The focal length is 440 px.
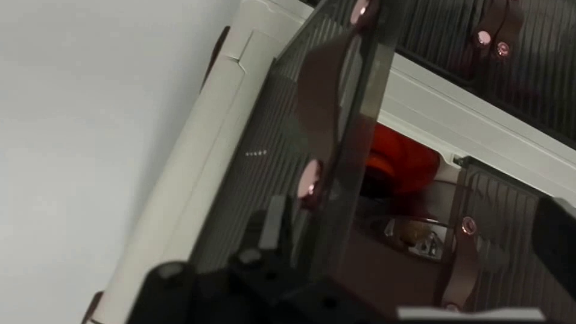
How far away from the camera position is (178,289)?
0.104 meters

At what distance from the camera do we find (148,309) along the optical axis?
0.324 ft

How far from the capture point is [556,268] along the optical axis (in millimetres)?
139

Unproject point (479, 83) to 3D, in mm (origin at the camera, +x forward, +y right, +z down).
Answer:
(410, 183, -75)

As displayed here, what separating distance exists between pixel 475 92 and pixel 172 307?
1.250ft

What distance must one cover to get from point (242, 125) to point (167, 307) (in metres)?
0.245

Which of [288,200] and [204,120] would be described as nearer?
[288,200]

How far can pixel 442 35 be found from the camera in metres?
0.412

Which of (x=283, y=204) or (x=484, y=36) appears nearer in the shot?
(x=283, y=204)

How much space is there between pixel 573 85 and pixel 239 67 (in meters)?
0.363

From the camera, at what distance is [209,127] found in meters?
0.326

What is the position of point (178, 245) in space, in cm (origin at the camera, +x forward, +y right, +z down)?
(30.1, -7.2, 5.5)

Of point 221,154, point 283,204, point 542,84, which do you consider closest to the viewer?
point 283,204

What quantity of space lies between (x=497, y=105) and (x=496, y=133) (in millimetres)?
31

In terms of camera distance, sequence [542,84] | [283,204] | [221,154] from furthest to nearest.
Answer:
[542,84]
[221,154]
[283,204]

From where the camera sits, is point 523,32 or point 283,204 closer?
point 283,204

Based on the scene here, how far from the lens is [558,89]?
0.445 meters

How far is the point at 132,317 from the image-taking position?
97 mm

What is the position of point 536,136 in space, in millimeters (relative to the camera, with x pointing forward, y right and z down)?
(414, 244, -25)

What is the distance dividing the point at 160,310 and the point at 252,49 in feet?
0.919

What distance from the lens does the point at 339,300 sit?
0.301ft

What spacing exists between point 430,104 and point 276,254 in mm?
302

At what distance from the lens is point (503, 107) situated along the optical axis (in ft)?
1.356
